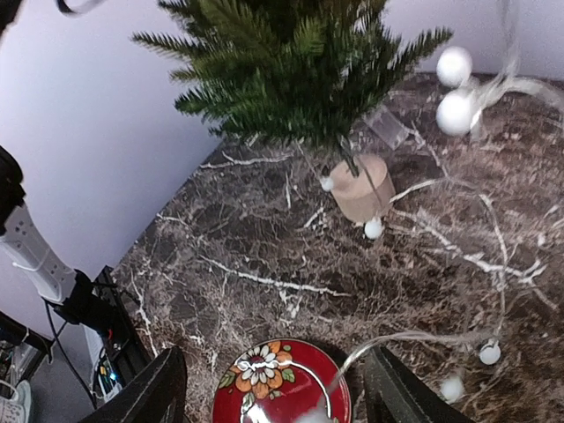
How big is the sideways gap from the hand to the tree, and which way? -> 1.2 centimeters to the right
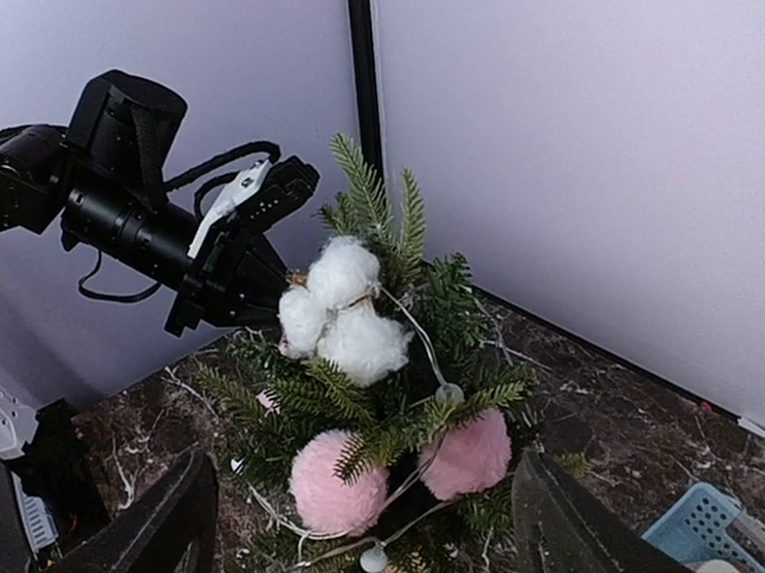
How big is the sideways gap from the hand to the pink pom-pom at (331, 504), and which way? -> 1.7 centimeters to the left
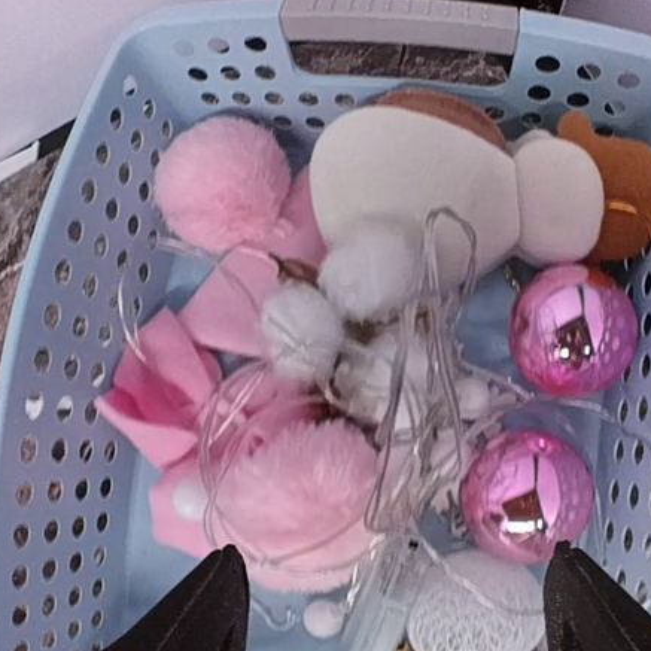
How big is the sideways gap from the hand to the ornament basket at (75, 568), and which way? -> 12.3 centimeters to the left
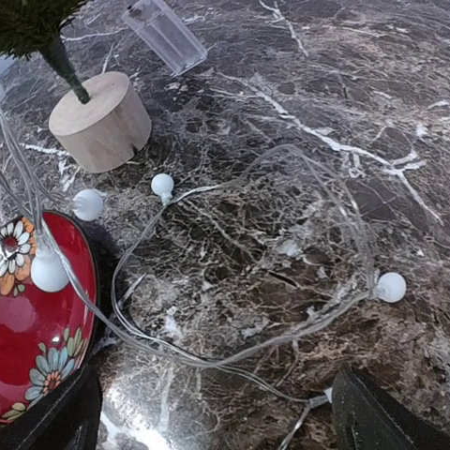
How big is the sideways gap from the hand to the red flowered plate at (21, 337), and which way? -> 13.5 centimeters to the left
